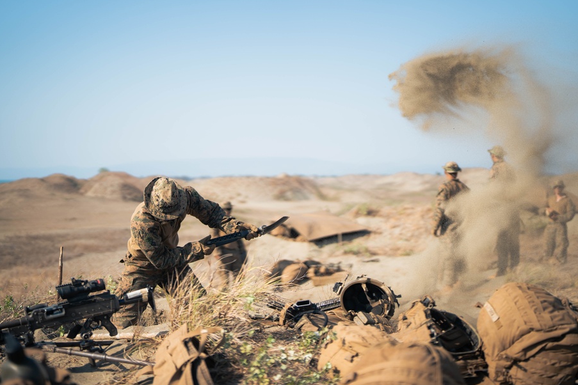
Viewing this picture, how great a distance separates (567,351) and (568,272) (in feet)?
16.3

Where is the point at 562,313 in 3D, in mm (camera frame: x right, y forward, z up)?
(1899, 3050, -839)

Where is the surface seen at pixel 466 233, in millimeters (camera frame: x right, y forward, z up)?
(3057, 7545, -702)

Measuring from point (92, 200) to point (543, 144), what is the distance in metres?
19.9

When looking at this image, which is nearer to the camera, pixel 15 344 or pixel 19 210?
pixel 15 344

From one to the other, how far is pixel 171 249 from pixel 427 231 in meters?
8.12

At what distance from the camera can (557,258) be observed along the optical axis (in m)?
7.75

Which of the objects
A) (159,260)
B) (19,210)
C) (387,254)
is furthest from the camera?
(19,210)

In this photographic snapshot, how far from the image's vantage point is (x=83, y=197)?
22.0 m

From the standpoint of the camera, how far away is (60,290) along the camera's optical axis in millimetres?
3623

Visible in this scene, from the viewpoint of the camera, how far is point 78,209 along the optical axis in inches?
767

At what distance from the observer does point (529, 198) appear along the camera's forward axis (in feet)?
25.5

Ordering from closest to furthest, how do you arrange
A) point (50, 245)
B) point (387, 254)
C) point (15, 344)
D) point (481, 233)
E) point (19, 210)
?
point (15, 344), point (481, 233), point (387, 254), point (50, 245), point (19, 210)

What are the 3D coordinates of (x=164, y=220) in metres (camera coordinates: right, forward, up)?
(-1.29, 4.51, -0.29)

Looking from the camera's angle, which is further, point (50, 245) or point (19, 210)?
point (19, 210)

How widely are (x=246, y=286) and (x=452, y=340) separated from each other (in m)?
1.77

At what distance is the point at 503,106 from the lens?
7685 millimetres

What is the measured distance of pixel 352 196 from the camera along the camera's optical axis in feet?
71.2

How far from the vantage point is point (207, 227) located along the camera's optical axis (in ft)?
50.6

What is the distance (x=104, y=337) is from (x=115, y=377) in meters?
0.99

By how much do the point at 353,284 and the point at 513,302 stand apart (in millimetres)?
1577

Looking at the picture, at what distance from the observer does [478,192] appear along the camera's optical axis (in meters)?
7.63

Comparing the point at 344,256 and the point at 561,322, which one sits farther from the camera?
the point at 344,256
